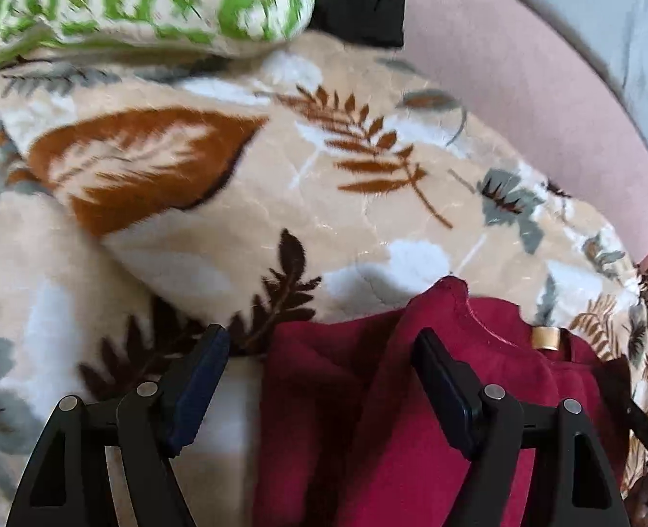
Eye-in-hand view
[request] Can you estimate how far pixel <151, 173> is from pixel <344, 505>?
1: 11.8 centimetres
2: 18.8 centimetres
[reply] 2
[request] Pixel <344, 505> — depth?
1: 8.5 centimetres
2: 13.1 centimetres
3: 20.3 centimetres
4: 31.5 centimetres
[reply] 1
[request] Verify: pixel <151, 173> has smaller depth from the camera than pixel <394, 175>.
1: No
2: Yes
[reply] 2
